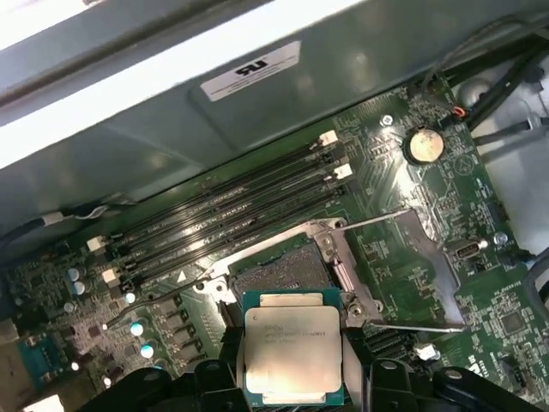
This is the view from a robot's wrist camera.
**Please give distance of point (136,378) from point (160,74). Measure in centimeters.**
9.2 centimeters

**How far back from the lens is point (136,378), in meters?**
0.106 meters

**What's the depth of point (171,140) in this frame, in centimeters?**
12.9 centimeters

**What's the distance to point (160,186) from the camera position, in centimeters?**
20.8 centimeters

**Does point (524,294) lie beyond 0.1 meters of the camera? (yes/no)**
Yes

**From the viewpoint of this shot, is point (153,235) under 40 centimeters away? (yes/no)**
Yes

